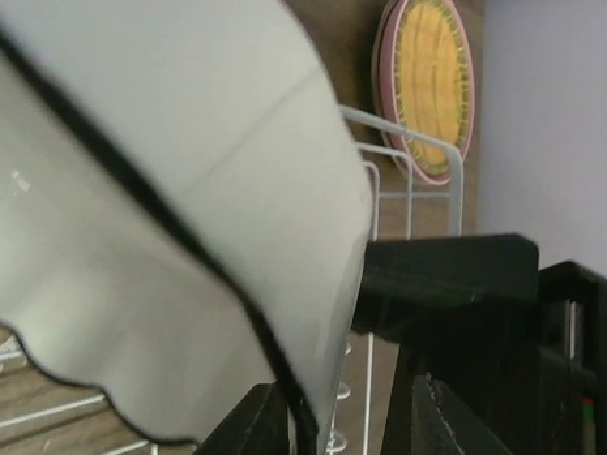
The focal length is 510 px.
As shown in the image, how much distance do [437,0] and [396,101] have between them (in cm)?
14.7

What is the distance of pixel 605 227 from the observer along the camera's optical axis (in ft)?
2.195

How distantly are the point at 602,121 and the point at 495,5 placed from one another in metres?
0.246

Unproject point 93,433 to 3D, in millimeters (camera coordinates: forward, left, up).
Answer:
(283, 112, -111)

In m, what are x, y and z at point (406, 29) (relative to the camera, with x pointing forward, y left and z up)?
(0.468, -0.096, 0.185)

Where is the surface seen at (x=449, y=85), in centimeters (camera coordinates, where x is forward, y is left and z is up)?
(56.1, -16.4, 16.0)

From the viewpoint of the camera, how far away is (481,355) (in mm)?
139

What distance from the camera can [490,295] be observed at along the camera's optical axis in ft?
0.415

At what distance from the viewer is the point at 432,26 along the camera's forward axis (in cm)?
51.7

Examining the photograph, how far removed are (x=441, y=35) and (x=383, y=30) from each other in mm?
116

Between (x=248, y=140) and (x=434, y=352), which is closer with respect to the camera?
(x=248, y=140)

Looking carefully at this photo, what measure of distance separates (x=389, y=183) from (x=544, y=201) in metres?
0.329

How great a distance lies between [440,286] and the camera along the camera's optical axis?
5.00 inches

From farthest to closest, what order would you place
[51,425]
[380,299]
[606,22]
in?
1. [606,22]
2. [51,425]
3. [380,299]

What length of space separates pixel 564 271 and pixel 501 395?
0.138 ft

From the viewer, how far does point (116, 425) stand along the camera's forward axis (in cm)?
29.4

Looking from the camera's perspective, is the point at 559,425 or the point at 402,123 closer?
the point at 559,425

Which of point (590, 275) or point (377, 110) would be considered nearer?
point (590, 275)

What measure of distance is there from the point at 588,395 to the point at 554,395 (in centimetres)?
1.2

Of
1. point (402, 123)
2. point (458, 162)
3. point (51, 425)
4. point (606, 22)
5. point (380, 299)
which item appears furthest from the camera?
point (606, 22)

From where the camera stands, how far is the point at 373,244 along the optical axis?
129 millimetres

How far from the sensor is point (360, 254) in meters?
0.122

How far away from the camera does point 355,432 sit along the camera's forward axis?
0.491 metres
